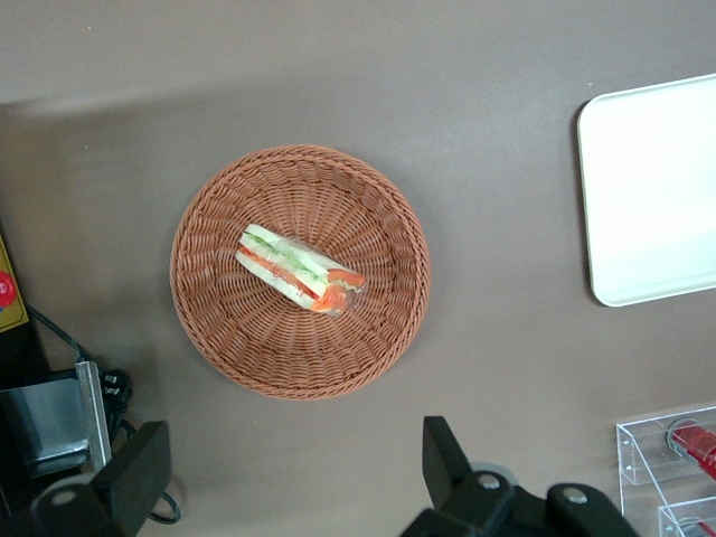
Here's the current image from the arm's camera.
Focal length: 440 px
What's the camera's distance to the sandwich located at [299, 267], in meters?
0.436 m
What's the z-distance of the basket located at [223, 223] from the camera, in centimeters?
51.5 cm
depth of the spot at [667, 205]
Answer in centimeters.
55.0 cm
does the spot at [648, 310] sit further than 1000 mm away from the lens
No
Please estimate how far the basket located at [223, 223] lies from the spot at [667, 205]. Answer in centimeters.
55.7 cm
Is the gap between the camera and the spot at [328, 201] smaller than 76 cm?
Yes
